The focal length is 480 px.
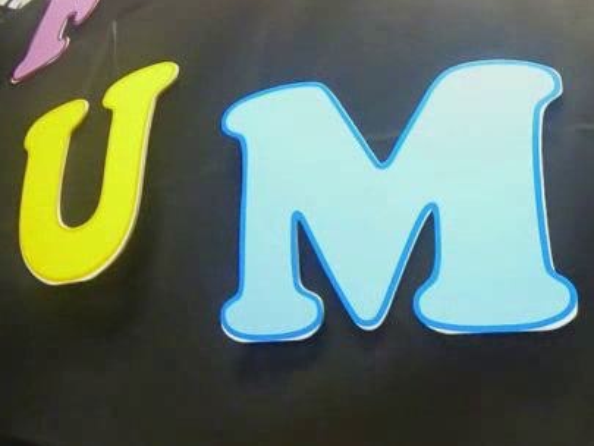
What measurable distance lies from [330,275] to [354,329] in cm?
6.1

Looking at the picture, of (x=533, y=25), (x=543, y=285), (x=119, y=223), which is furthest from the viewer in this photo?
(x=119, y=223)

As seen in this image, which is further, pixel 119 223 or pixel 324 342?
pixel 119 223

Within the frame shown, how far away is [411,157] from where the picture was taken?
0.41m

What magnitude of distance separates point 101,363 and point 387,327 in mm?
391

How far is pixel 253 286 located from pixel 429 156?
0.22 m

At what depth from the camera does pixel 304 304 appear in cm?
44.0

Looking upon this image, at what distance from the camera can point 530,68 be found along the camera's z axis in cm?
39.0

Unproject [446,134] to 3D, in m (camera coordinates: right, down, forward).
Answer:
(0.125, -0.094, 0.403)

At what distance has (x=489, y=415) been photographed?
0.38 meters

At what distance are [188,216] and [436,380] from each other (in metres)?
0.33

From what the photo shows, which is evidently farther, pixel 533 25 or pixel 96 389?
pixel 96 389

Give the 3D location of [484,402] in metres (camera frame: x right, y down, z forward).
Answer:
(0.170, 0.188, 0.377)

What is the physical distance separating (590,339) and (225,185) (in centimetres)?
40.5

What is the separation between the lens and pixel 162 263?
525mm

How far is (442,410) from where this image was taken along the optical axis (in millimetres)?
392

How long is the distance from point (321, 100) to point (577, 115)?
24.3cm

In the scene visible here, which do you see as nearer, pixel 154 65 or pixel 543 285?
pixel 543 285

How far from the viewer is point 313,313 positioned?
436 millimetres

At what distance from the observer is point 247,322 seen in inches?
18.33

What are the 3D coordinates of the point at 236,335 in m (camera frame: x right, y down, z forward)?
(-0.065, 0.124, 0.470)

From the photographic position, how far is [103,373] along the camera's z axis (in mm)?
560

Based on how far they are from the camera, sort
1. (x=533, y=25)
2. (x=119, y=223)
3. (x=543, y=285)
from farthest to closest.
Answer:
(x=119, y=223)
(x=533, y=25)
(x=543, y=285)
